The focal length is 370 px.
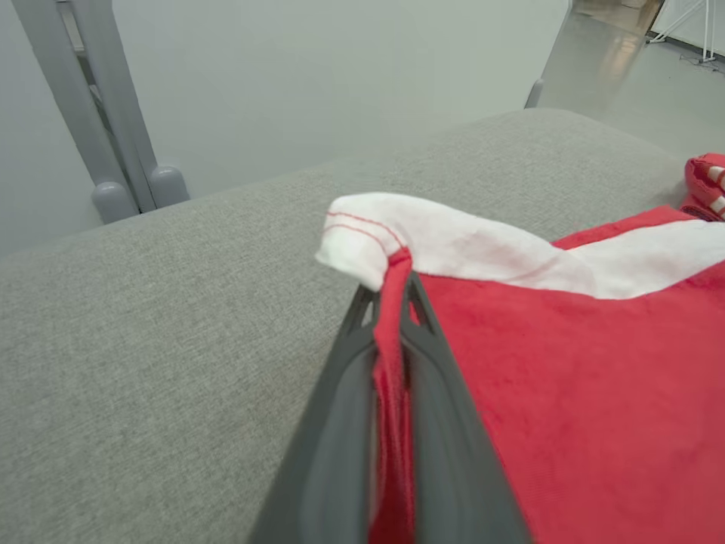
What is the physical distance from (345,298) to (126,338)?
103 millimetres

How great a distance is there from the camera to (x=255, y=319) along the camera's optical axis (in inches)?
7.19

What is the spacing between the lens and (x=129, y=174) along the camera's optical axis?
482 mm

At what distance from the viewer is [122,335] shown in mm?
173

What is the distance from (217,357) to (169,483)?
51 millimetres

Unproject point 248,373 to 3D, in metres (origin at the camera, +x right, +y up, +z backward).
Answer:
(-0.049, -0.044, -0.162)

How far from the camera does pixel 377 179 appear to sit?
0.292 m

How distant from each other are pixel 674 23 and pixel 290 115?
3.762 metres

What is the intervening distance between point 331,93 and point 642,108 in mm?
1983

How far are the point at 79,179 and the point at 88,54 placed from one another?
0.143 m

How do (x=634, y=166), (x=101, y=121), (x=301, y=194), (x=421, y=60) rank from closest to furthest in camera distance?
(x=301, y=194) < (x=634, y=166) < (x=101, y=121) < (x=421, y=60)

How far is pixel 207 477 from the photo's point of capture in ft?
0.438

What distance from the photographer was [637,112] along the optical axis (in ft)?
5.633

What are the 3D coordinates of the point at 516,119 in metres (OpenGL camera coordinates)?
(0.191, 0.188, -0.440)

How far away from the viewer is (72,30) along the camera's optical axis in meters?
0.357

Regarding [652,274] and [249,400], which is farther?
[652,274]

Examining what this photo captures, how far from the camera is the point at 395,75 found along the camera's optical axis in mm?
645

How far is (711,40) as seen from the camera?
252.1cm

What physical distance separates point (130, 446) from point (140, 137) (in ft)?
1.434

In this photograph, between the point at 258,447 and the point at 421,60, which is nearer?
the point at 258,447

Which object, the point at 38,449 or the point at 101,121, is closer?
the point at 38,449

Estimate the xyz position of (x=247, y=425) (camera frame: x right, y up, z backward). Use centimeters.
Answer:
(-4.5, -6.0, -14.7)

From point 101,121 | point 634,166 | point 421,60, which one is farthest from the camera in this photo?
point 421,60
